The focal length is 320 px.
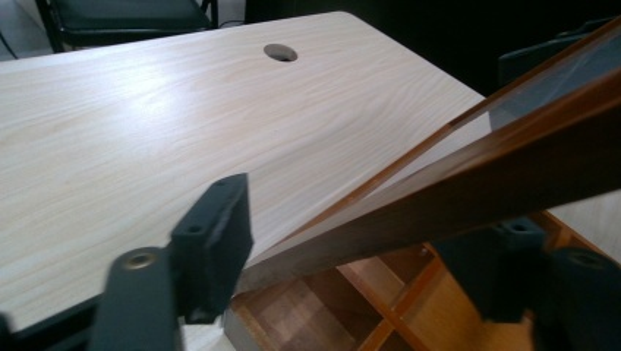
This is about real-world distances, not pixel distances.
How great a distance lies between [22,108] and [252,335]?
287mm

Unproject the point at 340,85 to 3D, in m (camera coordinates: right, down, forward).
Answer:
(0.041, -0.124, 0.436)

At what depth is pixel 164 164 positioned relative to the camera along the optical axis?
0.905ft

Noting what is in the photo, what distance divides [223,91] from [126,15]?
70.5 cm

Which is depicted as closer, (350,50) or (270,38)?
(270,38)

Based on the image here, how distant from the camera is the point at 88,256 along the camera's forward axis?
8.30 inches

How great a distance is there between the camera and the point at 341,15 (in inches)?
24.02

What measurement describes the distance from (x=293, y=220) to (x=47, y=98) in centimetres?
25.4

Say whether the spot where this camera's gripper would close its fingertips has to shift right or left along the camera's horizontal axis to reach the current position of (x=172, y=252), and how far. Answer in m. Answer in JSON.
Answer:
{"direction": "left", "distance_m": 0.039}

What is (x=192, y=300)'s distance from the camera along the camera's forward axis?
0.070 metres

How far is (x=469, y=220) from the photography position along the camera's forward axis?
0.166 ft

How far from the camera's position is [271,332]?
0.678 ft

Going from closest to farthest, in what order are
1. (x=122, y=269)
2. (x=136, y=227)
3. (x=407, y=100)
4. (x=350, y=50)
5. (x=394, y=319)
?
(x=122, y=269) → (x=394, y=319) → (x=136, y=227) → (x=407, y=100) → (x=350, y=50)

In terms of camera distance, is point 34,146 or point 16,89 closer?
point 34,146

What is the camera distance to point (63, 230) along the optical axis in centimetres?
21.8

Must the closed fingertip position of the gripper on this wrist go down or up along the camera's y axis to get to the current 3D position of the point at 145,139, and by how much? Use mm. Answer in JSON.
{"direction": "up", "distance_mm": 40}

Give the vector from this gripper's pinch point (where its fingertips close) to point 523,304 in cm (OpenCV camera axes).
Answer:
(3.9, 2.2, -4.2)

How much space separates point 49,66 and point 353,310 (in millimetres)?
373

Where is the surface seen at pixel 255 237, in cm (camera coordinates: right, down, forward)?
(-4.4, 4.9, 25.1)

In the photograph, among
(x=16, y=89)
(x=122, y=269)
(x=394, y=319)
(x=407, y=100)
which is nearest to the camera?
(x=122, y=269)

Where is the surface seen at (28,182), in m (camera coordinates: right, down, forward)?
(-0.210, 0.005, 0.235)

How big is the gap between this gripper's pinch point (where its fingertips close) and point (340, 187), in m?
0.197

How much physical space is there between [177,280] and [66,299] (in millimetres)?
181

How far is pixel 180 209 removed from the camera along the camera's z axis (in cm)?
25.1

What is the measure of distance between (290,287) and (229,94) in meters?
0.233

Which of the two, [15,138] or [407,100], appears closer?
[15,138]

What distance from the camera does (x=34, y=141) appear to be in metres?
0.259
